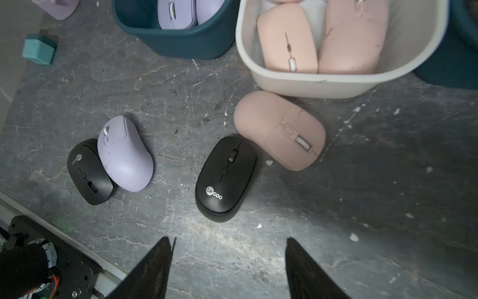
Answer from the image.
| the pale pink oval mouse seen at (271, 121) side relative to gripper (left/right) | right |
| required lateral move for the white bin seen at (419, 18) | right |
| remaining fingertip advance to the white bin | 11 centimeters |
